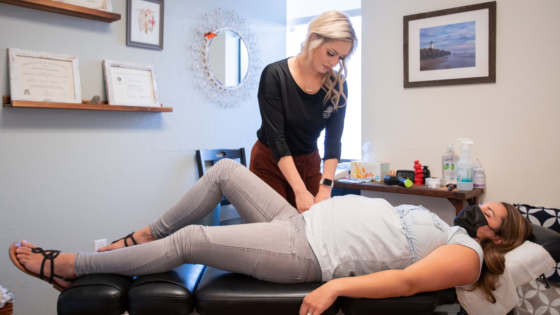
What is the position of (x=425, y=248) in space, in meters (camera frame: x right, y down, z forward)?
(0.50, 0.31, 1.29)

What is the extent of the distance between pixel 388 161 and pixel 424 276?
1.36m

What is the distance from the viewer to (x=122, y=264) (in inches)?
52.1

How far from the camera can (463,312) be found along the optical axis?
5.13ft

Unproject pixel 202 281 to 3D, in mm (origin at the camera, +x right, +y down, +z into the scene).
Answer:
(-274, 437, 1346)

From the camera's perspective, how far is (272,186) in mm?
1806

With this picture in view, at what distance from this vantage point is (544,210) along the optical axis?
5.74ft

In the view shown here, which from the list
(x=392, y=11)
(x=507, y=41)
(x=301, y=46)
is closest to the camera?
(x=301, y=46)

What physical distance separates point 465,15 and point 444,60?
10.3 inches

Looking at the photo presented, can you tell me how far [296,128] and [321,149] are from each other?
171cm

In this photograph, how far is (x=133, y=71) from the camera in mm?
2283

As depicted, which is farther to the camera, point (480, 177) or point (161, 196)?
point (161, 196)

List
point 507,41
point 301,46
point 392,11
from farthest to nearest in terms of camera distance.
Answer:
point 392,11, point 507,41, point 301,46

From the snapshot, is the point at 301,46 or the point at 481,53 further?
the point at 481,53

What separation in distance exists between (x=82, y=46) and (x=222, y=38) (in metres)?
1.02

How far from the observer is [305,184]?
190 cm

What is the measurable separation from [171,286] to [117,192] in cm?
121

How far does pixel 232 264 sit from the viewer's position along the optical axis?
4.33 ft

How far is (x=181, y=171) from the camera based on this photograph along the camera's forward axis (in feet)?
8.54

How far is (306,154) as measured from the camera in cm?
184

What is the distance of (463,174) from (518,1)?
0.96 metres

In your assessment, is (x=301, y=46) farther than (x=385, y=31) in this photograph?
No

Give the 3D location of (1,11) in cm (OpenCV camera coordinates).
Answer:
(-135, -71, 184)
